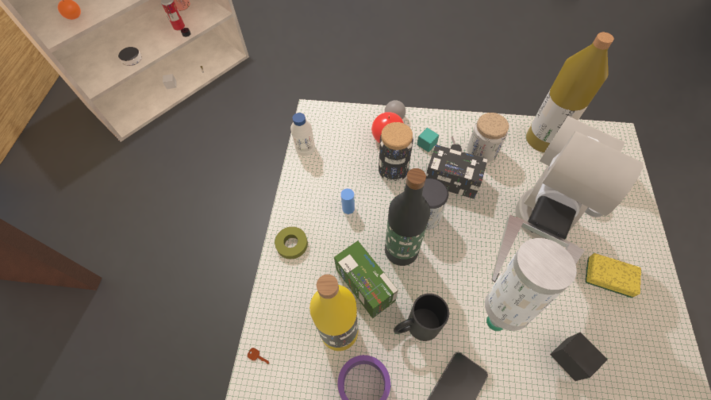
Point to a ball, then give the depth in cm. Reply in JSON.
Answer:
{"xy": [396, 108], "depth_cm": 103.7}

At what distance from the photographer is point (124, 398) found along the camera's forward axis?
132.2 centimetres

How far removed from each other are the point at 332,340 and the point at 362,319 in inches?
5.39

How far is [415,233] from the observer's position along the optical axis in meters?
0.742

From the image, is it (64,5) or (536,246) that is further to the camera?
(64,5)

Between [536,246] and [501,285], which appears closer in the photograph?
[536,246]

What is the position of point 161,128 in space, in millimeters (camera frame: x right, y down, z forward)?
(-905, -335, 1885)

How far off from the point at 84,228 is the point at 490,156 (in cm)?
157.9

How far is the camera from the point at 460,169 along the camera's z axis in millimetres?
917

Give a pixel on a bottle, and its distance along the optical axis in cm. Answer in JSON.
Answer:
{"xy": [407, 221], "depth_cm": 71.1}

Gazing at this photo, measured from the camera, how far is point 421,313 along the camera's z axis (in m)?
0.827

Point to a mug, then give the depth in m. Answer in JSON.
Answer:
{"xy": [427, 316], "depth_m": 0.824}

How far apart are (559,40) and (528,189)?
5.091ft

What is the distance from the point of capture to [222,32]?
2.111 meters

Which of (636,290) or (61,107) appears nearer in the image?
(636,290)

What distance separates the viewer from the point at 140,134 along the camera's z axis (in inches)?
73.59

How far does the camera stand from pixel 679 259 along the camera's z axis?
1516mm

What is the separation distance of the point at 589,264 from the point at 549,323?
160 mm

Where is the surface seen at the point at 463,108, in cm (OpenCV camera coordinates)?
(50.7, -43.2, 190.7)

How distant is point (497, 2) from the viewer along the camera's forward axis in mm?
2290
